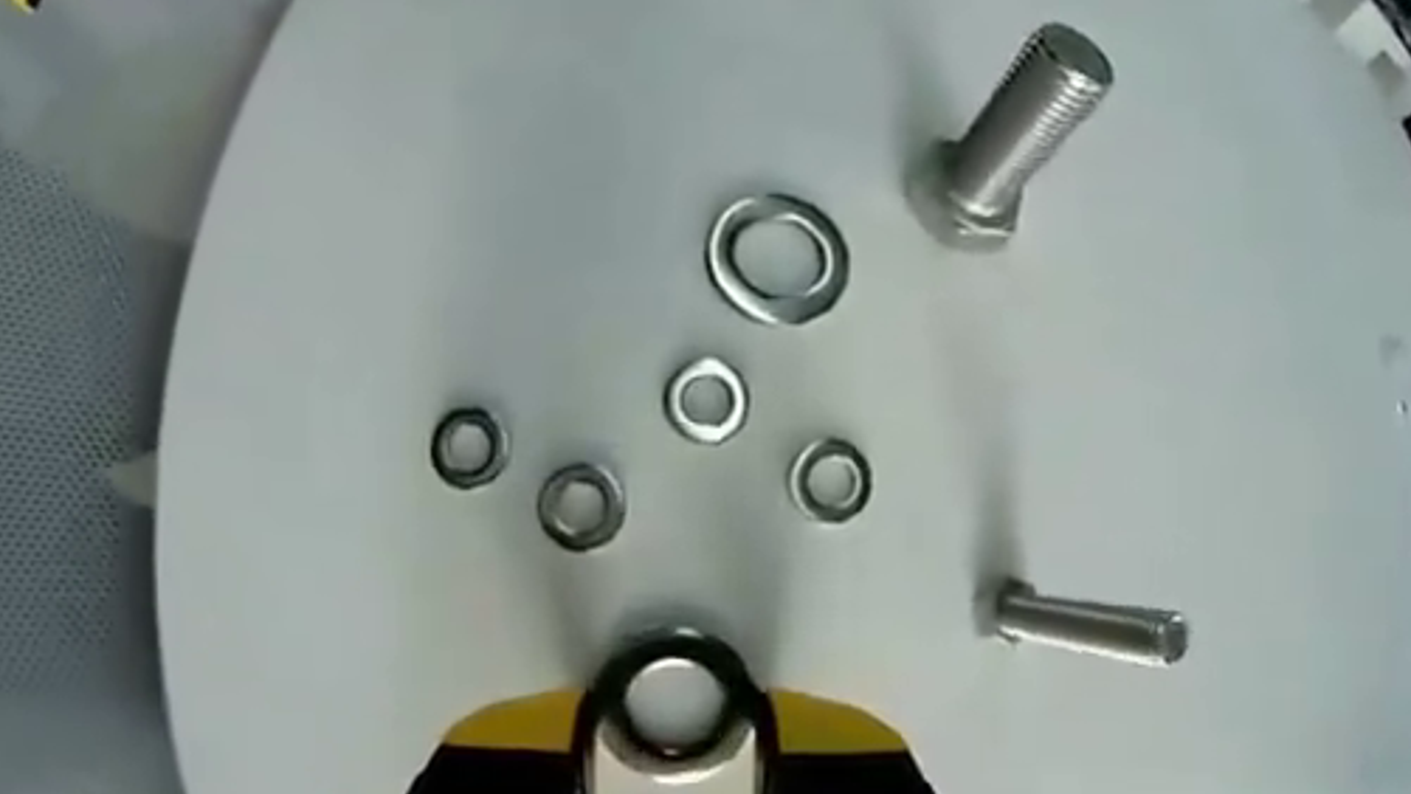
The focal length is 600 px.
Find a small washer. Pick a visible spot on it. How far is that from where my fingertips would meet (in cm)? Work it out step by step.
Where the fingertips would meet: at (669, 710), depth ≈ 12.5 cm
Small washer: at (708, 367), depth ≈ 13.5 cm
Ahead = object depth − fingertip depth = 13.5 − 12.5 = 1.0 cm
Right of the fingertips ≈ 0.9 cm
Down from the fingertips ≈ -7.8 cm
Distance = √(ahead² + right² + down²) = √(1.0² + 0.9² + (-7.8)²) = 7.9 cm
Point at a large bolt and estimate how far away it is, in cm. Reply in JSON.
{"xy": [973, 181], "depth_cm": 11.8}
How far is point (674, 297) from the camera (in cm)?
13.8
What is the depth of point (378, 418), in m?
0.136
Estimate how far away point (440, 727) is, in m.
0.123
